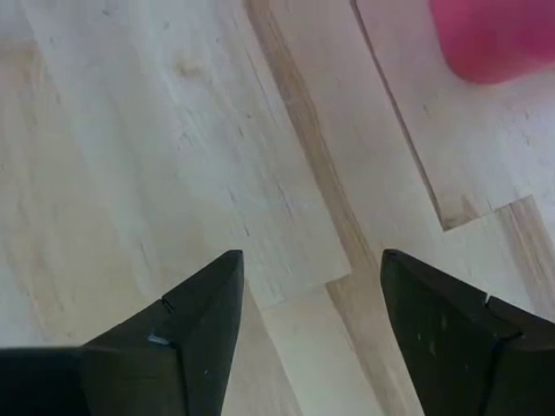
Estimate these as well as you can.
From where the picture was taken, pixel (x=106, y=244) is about 16.1 centimeters away.
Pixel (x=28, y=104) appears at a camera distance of 16.1 centimeters.
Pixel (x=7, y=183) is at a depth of 16.0 centimeters.
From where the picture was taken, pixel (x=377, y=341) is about 16.2 centimeters away.
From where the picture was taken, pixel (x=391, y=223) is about 16.3 centimeters away.
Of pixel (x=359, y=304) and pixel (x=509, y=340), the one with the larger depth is pixel (x=359, y=304).
